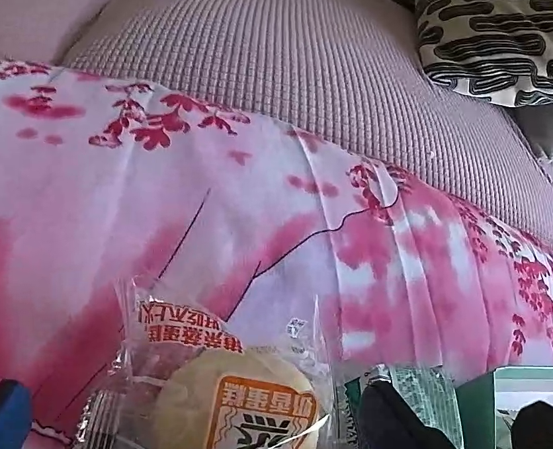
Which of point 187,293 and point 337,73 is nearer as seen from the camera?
point 187,293

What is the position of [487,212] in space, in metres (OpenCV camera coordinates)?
(0.183, -0.015, 0.317)

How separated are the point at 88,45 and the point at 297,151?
20.8cm

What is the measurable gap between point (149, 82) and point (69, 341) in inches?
7.32

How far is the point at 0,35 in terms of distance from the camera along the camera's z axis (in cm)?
27.2

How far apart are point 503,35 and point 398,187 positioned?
281 mm

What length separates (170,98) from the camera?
0.792ft

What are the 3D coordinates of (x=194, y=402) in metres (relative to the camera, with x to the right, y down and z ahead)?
(-0.020, 0.046, 0.096)

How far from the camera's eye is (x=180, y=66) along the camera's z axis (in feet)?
0.936

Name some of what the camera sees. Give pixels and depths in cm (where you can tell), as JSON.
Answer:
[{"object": "green packet", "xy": [434, 401], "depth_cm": 15.1}, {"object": "pink printed cloth", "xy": [61, 227], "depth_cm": 15.8}, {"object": "clear wrapper", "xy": [233, 427]}]

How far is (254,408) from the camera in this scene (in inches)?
3.89

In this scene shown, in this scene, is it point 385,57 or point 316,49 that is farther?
point 385,57

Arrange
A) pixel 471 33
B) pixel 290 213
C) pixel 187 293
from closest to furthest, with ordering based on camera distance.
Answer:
pixel 187 293 < pixel 290 213 < pixel 471 33

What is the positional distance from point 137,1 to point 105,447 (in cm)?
40.5

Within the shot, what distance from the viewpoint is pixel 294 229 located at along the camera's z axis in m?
0.208

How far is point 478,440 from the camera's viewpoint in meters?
0.154

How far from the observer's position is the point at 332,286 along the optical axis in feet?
0.642

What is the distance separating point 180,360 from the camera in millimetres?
100
